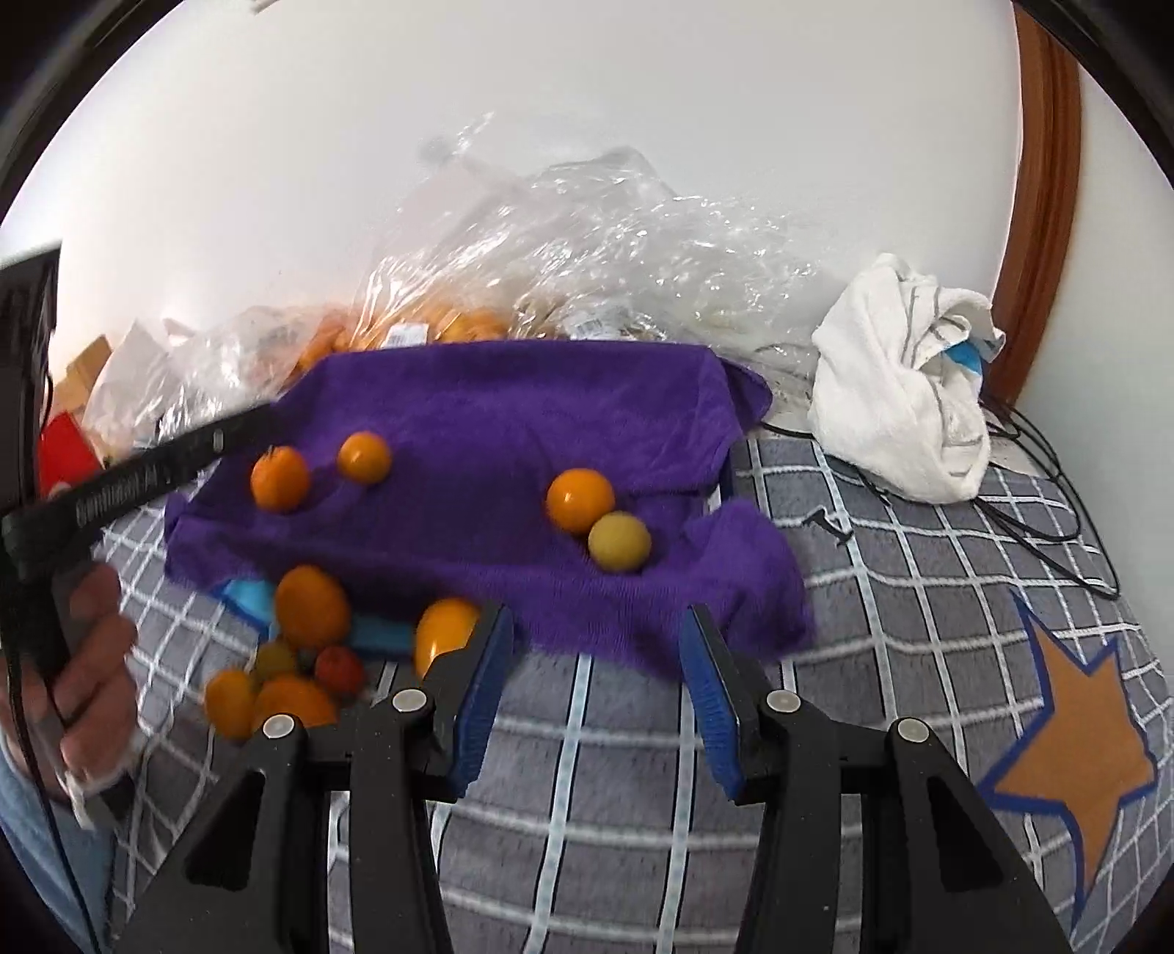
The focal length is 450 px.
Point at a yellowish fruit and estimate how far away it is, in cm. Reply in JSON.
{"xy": [617, 541], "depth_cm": 19.2}
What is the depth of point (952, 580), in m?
0.18
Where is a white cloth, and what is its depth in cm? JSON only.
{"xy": [894, 409], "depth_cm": 20.8}
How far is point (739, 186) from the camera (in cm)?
32.7
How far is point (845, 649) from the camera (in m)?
0.17
